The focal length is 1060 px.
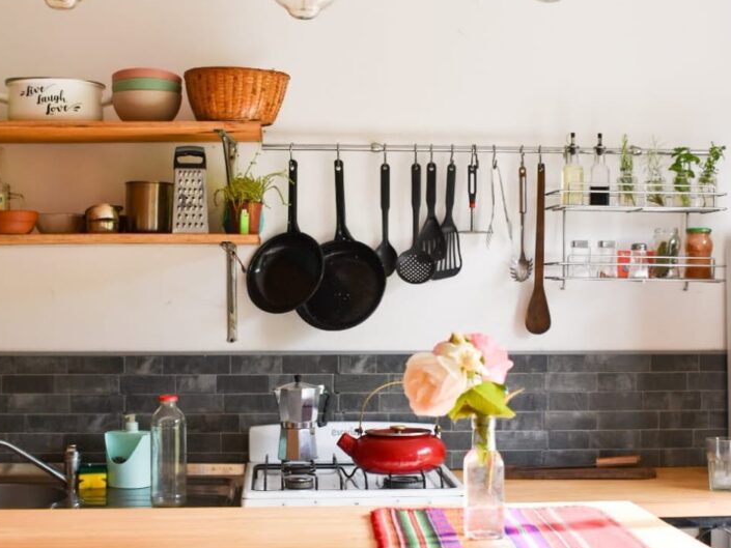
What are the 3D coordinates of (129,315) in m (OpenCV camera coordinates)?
(-0.86, 0.15, 3.81)

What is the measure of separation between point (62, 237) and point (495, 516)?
1821 millimetres

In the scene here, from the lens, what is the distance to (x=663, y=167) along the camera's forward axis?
397 cm

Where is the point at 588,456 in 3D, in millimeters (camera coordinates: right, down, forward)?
(828, 678, 3933)

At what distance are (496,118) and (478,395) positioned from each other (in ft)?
6.38

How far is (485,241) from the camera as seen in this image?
3911 millimetres

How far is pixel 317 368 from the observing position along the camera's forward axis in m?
3.86

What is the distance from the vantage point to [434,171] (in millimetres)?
3864

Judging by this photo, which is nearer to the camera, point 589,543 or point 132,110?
point 589,543

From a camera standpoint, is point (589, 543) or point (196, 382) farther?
point (196, 382)

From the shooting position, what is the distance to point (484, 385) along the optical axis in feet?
7.23

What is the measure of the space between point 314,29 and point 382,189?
642mm

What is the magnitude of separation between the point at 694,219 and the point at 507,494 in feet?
4.22

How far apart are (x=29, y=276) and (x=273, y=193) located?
930 millimetres

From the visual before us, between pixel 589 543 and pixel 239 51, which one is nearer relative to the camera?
pixel 589 543

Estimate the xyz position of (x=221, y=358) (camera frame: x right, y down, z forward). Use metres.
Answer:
(-0.53, 0.31, 3.85)

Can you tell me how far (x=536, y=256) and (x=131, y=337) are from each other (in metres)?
1.51

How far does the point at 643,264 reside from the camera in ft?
12.5

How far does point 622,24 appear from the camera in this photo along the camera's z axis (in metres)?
3.98

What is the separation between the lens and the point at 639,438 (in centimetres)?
396

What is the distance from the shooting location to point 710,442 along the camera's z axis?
11.6 feet
